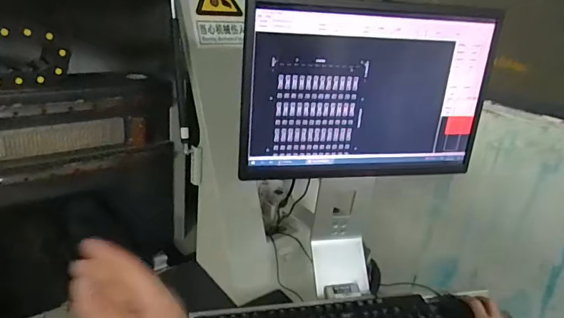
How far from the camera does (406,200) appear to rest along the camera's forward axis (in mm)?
1750

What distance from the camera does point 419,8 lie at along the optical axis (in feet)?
2.202

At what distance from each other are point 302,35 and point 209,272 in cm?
61.2

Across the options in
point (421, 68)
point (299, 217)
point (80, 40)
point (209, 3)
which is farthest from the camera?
point (80, 40)

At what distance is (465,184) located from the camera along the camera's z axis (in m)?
1.558

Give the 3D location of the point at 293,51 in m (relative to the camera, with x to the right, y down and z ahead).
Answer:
(0.017, -0.164, 0.644)

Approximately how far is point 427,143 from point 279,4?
1.195 ft

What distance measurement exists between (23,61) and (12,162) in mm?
245

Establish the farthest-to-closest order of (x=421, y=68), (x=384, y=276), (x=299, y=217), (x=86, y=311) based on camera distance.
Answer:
1. (x=384, y=276)
2. (x=299, y=217)
3. (x=421, y=68)
4. (x=86, y=311)

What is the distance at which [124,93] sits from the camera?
1.131m

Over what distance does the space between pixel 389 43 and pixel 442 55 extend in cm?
10.3

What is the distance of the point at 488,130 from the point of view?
146.7cm

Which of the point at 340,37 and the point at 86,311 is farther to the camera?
the point at 340,37

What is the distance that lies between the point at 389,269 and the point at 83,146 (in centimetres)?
134.1

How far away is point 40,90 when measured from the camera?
38.79 inches

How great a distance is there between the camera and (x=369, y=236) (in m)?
1.900

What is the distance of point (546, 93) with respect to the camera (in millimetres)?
1350

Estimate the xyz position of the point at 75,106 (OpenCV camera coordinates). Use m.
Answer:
(-0.526, -0.132, 1.043)

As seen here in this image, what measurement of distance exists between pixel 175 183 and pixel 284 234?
475 mm

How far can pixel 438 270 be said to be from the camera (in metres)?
1.667

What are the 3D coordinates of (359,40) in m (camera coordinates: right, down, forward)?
(0.120, -0.185, 0.667)

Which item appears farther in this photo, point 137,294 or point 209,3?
point 209,3

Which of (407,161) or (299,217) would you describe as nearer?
(407,161)
